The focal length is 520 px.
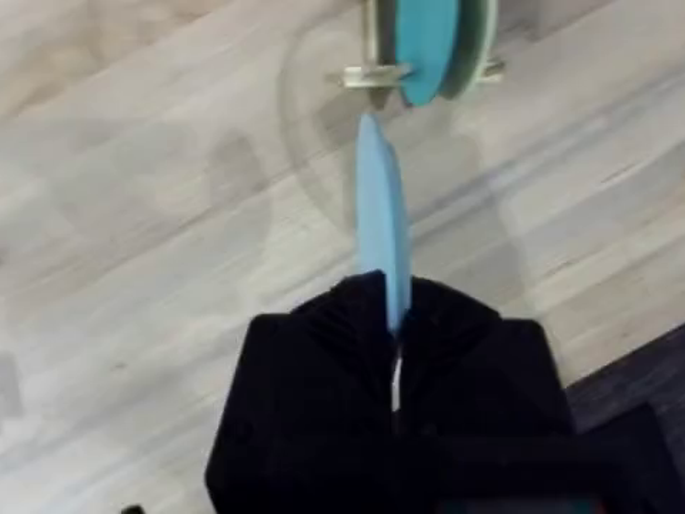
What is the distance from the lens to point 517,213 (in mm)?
457

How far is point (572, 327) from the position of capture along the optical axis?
48.8cm

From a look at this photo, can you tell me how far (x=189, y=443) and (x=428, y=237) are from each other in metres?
0.291

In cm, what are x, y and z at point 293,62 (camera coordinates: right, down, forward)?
(-3.9, -15.5, 41.9)

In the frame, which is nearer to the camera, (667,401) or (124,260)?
(124,260)

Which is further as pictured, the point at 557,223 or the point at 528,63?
the point at 557,223

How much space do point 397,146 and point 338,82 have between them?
0.231 ft

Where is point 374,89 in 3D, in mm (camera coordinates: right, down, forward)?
(27, -138, 426)

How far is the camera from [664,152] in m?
0.448

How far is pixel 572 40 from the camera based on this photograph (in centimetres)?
42.1

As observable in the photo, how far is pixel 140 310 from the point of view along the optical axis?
1.527 ft

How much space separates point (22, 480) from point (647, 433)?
5.364 ft

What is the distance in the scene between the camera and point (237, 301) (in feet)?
1.532

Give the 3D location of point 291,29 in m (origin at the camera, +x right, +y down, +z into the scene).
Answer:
(-0.039, -0.179, 0.412)

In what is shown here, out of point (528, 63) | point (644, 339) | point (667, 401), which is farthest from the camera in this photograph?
point (667, 401)

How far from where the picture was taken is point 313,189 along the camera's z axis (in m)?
0.445

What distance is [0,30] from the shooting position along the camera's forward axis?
1.335 ft

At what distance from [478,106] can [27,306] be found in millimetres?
413

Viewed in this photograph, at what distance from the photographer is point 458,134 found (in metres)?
0.438

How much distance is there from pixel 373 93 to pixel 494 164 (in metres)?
0.122

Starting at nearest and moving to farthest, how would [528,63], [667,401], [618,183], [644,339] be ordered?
[528,63]
[618,183]
[644,339]
[667,401]

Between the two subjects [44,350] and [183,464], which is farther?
[183,464]

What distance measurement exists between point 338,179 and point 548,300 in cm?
22.8
